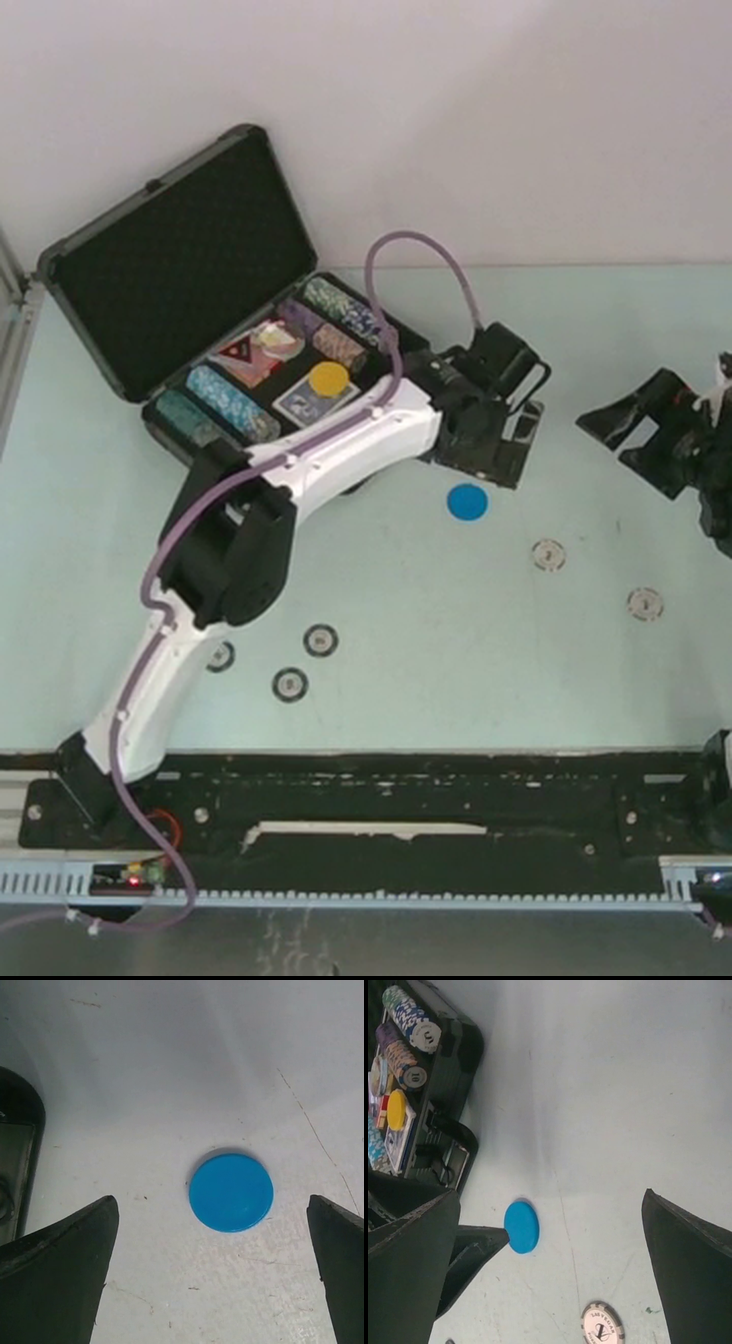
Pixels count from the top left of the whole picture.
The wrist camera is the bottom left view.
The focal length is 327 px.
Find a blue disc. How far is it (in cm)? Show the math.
Position in the image: (231, 1192)
Edge pixels: (189, 1192), (273, 1192)
Size in pixels = 273 - 189 = 84 px
Actual size ~ 5.0 cm
Distance from the camera = focal length * actual size / size in pixels = 327 * 5.0 / 84 = 19.5 cm
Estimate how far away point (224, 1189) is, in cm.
19.3
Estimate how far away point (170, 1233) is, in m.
0.207
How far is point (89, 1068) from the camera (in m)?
0.173
